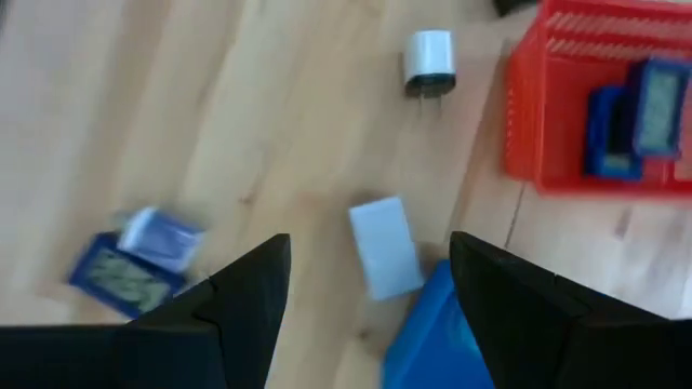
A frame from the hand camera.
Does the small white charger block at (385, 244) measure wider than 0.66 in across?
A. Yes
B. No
A
